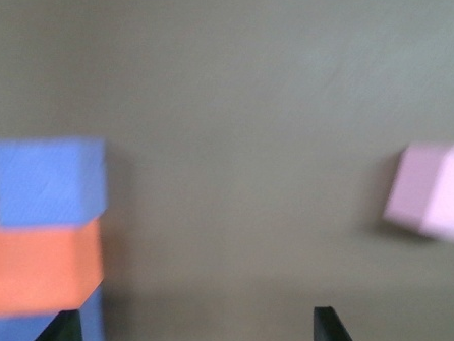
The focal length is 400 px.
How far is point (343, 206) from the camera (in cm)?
32.6
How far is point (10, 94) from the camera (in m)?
0.31
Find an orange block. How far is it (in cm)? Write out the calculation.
Position in the image: (45, 270)
Opposite edges: (39, 229), (45, 313)
Span in the image = sqrt((45 - 39)**2 + (313 - 229)**2) = 84 px
Actual span ~ 5.7 cm
Depth = focal length * actual span / span in the image = 400 * 5.7 / 84 = 27.1 cm
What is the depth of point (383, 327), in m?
0.33
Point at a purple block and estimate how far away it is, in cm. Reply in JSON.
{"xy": [13, 335], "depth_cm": 26.3}
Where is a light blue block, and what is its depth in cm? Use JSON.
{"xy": [50, 182], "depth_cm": 25.8}
